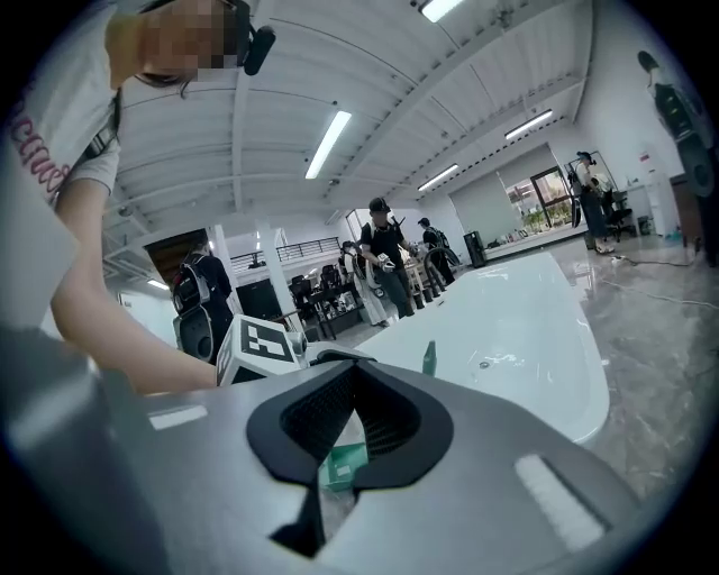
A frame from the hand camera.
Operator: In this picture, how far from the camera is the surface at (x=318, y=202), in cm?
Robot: 336.8
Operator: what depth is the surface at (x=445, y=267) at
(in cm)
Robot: 321.4
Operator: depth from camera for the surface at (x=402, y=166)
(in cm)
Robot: 316.2
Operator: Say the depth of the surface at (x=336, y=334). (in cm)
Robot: 295.6
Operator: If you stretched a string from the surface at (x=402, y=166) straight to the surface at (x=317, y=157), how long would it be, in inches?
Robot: 86.3
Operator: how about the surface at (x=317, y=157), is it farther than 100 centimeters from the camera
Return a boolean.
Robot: true
